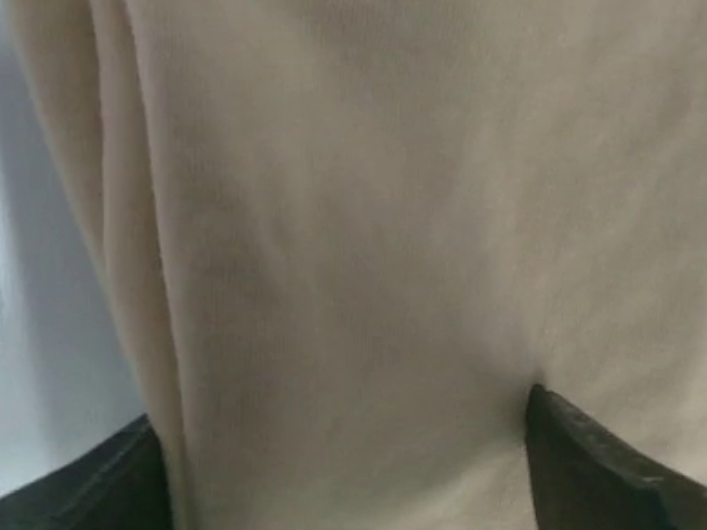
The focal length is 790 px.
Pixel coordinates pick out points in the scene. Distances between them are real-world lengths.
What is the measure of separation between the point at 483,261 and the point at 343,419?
34 mm

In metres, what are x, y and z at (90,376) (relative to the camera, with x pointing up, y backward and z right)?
(-0.020, -0.141, -0.047)

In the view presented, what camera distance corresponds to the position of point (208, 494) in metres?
0.124

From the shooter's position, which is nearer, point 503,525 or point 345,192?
point 345,192

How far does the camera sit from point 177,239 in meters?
0.112

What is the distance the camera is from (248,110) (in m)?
0.110

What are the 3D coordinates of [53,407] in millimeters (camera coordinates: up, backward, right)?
(-26, -142, -54)

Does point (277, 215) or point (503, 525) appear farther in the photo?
point (503, 525)

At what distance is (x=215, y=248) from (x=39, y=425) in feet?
0.187

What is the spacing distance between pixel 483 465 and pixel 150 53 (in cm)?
8.8

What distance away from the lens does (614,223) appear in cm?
13.3

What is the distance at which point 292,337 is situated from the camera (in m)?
0.121

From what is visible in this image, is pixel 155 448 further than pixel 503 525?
No

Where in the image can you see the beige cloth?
(591, 150)

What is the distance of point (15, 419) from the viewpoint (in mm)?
141

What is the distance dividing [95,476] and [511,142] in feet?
0.256

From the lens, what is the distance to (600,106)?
0.127m

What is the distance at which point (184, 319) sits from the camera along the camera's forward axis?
0.116 meters
